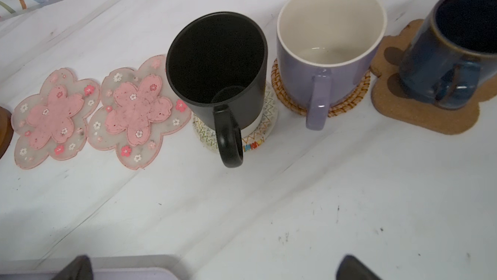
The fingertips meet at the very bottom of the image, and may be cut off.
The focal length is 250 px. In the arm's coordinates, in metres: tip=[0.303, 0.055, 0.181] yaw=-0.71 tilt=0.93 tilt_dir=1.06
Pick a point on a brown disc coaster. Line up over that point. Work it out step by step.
Brown disc coaster: pixel (0, 133)
Going straight down, the gripper lands at: (253, 257)
Error right in the image ≈ -0.371 m
Error up in the image ≈ 0.161 m
Image right, in the arm's axes = (cos(yaw), sin(yaw)) = (cos(-0.71), sin(-0.71)) = (0.758, -0.652)
Image up, in the arm's axes = (-sin(yaw), cos(yaw)) = (0.652, 0.758)
Move = error right * image right + error up * image up = -0.371 * (0.758, -0.652) + 0.161 * (0.652, 0.758) = (-0.176, 0.364) m
New position = tip + move = (0.303, 0.055) + (-0.176, 0.364) = (0.127, 0.419) m
Distance to move = sqrt((-0.176)^2 + 0.364^2) = 0.404 m
Lined up to begin with (within 0.02 m)? 0.404 >= 0.02, so no
